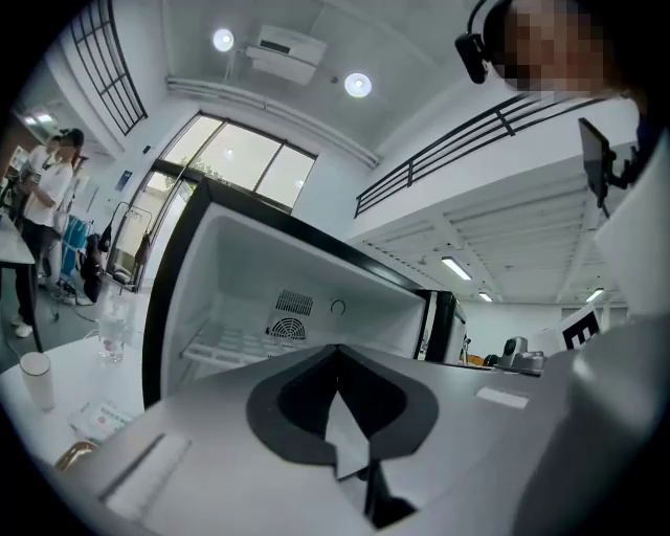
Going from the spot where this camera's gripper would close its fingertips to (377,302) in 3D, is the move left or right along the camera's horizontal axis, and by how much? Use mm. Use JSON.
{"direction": "right", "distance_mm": 92}

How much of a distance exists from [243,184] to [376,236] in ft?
9.071

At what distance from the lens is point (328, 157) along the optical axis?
3.209m

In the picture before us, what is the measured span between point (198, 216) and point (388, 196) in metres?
2.681

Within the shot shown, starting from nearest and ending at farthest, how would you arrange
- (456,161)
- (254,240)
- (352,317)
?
(254,240)
(352,317)
(456,161)

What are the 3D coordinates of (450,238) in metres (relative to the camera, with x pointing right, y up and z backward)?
(1.666, 0.449, -1.988)

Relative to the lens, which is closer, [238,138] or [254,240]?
[254,240]

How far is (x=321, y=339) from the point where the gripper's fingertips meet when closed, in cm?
31.6

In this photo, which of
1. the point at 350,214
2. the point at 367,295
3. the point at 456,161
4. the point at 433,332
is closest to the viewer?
the point at 433,332

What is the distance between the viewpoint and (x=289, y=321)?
350 millimetres

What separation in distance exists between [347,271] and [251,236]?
119mm

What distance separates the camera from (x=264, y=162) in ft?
9.404

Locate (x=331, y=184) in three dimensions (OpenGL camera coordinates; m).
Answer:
(-0.098, 1.820, -3.179)

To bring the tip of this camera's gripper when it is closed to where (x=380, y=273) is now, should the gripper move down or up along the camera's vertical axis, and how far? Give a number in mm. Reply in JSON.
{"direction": "up", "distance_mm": 47}

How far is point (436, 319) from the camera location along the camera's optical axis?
0.270 meters

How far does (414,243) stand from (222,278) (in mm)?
2981

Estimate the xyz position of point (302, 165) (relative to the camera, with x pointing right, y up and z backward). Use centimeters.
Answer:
(-77.6, 237.0, -322.1)

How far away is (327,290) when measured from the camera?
402 millimetres

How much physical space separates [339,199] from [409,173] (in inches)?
61.26

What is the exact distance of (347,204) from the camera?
329.5 cm

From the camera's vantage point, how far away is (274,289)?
338 mm

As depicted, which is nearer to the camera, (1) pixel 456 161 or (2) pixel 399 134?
(1) pixel 456 161

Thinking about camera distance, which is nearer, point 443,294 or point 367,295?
point 443,294

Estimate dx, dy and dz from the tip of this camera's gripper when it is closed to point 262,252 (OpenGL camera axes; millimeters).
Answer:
(-101, 74, -80)

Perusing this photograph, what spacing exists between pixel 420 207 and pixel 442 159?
2.666 feet

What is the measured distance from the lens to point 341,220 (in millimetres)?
3220

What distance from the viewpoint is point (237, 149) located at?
2613 millimetres
